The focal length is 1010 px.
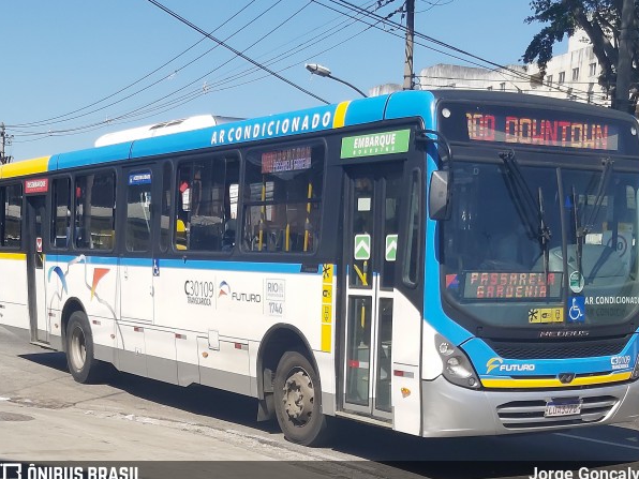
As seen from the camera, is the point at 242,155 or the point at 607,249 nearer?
the point at 607,249

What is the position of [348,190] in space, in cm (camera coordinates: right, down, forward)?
(29, -48, 984)

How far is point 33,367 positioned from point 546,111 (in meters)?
11.3

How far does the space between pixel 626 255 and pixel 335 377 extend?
9.85 ft

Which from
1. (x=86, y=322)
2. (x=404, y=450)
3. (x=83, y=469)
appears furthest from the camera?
(x=86, y=322)

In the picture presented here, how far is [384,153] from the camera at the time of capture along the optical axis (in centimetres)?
936

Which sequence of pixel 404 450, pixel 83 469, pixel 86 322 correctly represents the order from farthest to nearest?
pixel 86 322, pixel 404 450, pixel 83 469

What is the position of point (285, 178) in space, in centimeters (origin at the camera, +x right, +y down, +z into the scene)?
(-36, -66, 1080)

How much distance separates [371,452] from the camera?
10.5 metres

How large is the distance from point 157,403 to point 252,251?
12.7 ft

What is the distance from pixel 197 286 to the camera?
479 inches

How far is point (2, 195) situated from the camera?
711 inches

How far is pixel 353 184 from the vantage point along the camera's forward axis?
984cm

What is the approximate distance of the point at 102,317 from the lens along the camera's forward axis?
14.6m

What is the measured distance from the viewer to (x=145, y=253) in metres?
13.4

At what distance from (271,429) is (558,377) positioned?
4134 mm

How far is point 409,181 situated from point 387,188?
0.41m

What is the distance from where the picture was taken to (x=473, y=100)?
29.7 ft

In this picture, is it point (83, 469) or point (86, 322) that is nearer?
point (83, 469)

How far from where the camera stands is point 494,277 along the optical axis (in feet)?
28.5

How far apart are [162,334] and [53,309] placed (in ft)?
12.4

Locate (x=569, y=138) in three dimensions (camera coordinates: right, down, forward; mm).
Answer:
(2333, -939, 9359)

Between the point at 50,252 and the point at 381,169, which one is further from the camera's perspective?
the point at 50,252
